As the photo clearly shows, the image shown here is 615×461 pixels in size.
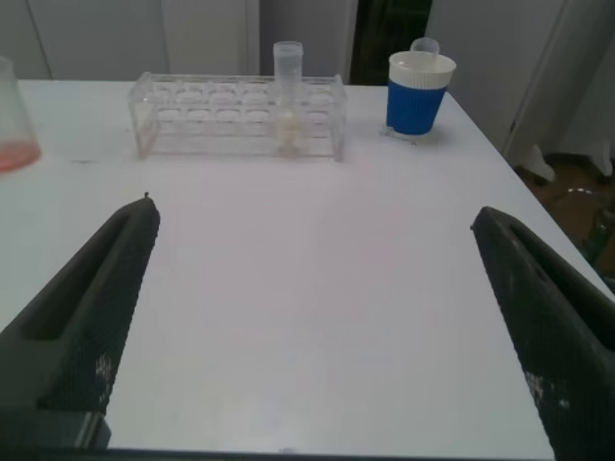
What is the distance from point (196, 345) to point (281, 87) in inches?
11.84

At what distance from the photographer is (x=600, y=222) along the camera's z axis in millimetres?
1090

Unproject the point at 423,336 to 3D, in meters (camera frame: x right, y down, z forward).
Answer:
(0.083, 0.076, 0.303)

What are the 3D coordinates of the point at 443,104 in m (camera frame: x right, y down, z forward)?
(0.201, -0.187, 0.632)

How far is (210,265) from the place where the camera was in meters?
0.345

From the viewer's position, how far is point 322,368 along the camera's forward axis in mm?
279

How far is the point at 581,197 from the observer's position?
5.657 ft

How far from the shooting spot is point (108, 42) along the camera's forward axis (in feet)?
4.222

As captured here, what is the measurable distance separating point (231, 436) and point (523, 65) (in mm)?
1629

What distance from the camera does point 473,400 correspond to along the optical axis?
269 millimetres

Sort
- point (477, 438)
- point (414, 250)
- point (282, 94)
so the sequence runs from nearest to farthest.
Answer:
point (477, 438) < point (414, 250) < point (282, 94)

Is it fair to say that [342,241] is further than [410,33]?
No

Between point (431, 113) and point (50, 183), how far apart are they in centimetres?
44.6

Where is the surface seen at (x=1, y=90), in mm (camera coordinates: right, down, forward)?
(-311, -143, 402)

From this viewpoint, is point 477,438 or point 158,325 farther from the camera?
point 158,325

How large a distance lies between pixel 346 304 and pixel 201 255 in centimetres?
13.0

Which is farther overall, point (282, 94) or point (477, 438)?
point (282, 94)

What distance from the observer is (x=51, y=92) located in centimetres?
61.1

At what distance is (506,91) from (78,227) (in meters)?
1.577

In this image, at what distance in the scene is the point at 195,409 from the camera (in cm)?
25.1

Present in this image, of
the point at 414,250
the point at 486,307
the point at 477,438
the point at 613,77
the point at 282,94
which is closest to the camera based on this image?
the point at 477,438

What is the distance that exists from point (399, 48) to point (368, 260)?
8.330 ft

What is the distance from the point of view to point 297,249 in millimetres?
366
